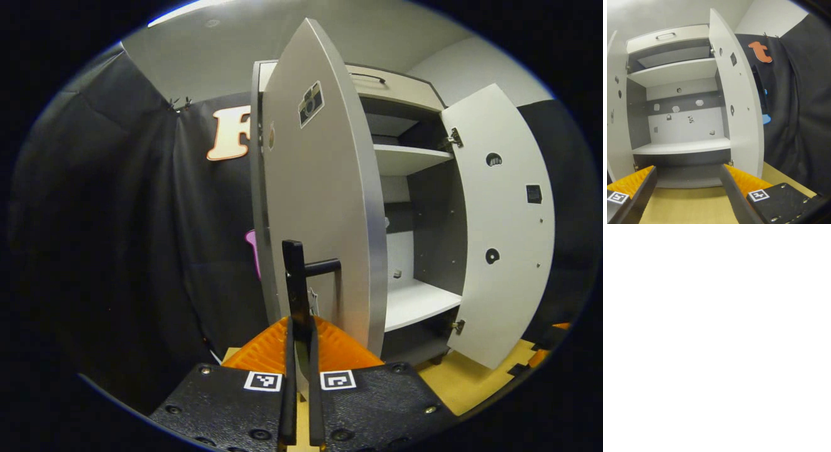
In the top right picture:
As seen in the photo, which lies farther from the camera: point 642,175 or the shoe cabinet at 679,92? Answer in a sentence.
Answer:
The shoe cabinet at 679,92, it's more distant.
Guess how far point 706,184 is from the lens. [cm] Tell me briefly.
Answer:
Approximately 48.6 centimeters.
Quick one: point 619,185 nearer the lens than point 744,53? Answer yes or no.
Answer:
Yes
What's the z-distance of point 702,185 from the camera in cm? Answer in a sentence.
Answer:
I'd say 47.4 centimeters.
